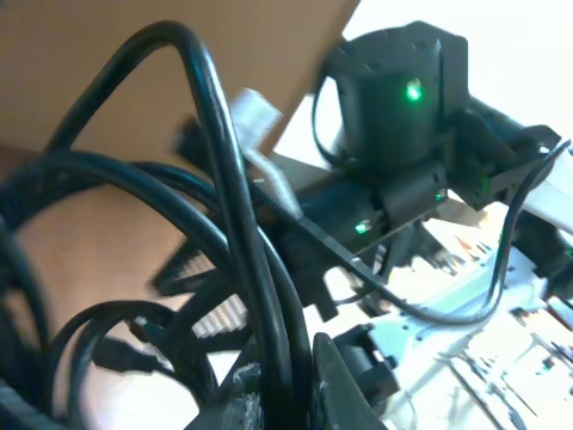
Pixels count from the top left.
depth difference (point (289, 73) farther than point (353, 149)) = 552 millimeters
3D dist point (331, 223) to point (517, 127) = 135 millimeters
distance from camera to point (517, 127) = 239 millimeters
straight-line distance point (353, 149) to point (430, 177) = 52 millimeters
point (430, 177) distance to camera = 236 millimeters
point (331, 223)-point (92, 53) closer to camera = Point (331, 223)
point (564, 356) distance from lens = 1119 millimeters
